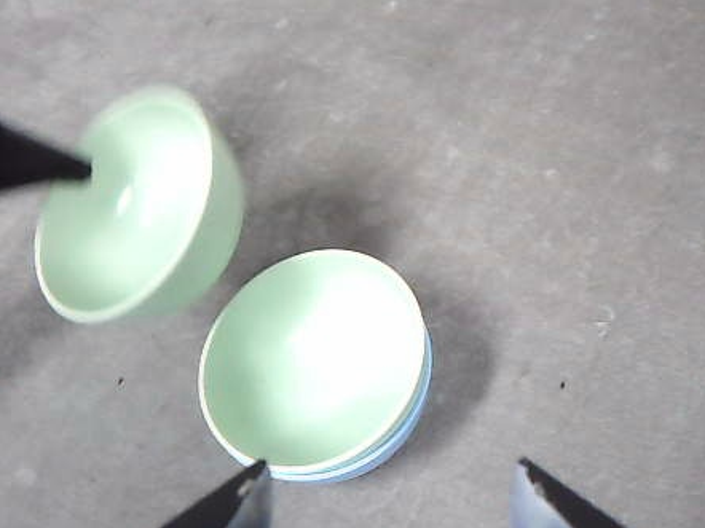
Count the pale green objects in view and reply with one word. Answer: Two
Give me the side offset to the blue bowl at (410, 410), measured from the fingertips. I need it in meters. Answer: right by 0.010m
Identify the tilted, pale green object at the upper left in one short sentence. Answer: It is a bowl.
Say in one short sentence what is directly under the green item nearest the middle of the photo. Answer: A blue bowl is under the green bowl.
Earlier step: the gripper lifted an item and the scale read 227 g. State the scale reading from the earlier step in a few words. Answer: 227 g
